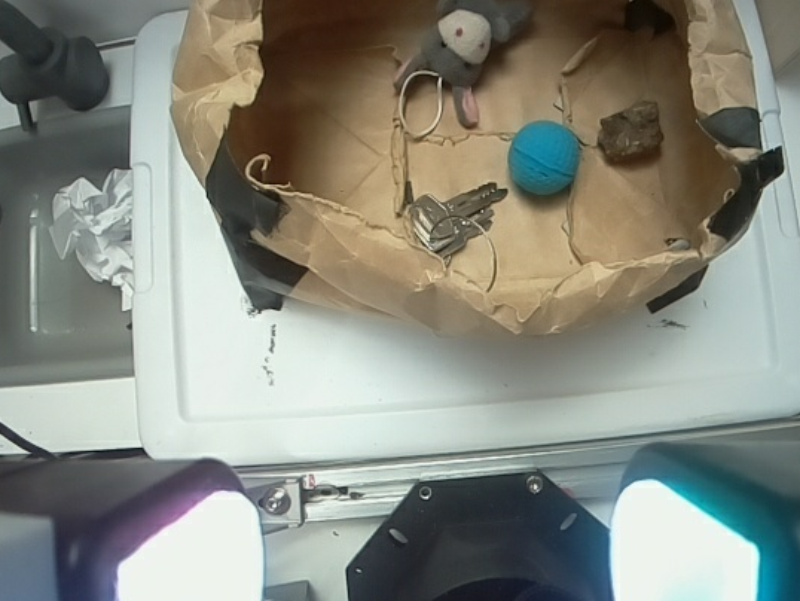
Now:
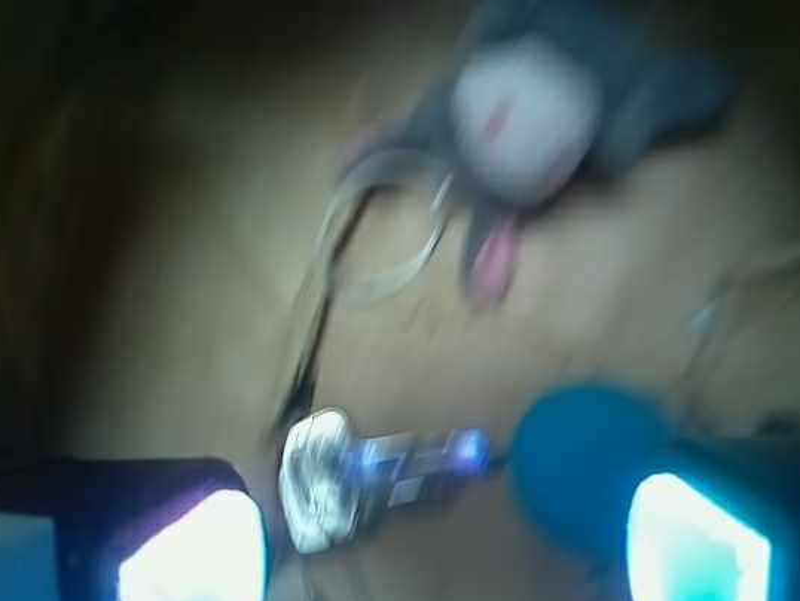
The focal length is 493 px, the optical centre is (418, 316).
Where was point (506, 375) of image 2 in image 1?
[491, 151]
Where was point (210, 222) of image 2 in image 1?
[337, 132]
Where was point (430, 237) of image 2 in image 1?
[439, 105]
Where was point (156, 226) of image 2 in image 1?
[310, 143]
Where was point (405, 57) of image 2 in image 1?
[403, 39]
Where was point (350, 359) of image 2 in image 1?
[422, 168]
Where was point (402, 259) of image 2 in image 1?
[430, 119]
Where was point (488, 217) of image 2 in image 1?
[460, 91]
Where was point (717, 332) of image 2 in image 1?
[567, 103]
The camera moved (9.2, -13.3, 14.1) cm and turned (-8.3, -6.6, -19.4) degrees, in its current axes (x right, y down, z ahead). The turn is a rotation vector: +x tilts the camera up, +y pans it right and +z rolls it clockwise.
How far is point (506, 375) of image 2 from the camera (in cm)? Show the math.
Match in image 1: (491, 151)
Lens distortion: small
With the camera's turn undone = (491, 151) rotated by (8.3, 6.6, 19.4) degrees = (624, 109)
Shift in y = 109 - 375 = -266 px
Pixels from centre = 109 - 316 = -207 px
Depth = (focal length * move down - pixels from centre * move ahead) / shift = (493 * (-13.3) - (-207) * 14.1) / (-266) = (-6556.9 - (-2918.7)) / (-266) = -3638.2 / (-266) = 13.7 cm
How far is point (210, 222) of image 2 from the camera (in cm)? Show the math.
Match in image 1: (337, 132)
Lens distortion: small
With the camera's turn undone = (337, 132) rotated by (8.3, 6.6, 19.4) degrees = (472, 40)
Shift in x = 472 - 210 = 262 px
Pixels from centre = 472 - 418 = 54 px
Depth = (focal length * move right - pixels from centre * move ahead) / shift = (493 * 9.2 - 54 * 14.1) / 262 = (4535.6 - 761.4) / 262 = 3774.2 / 262 = 14.4 cm
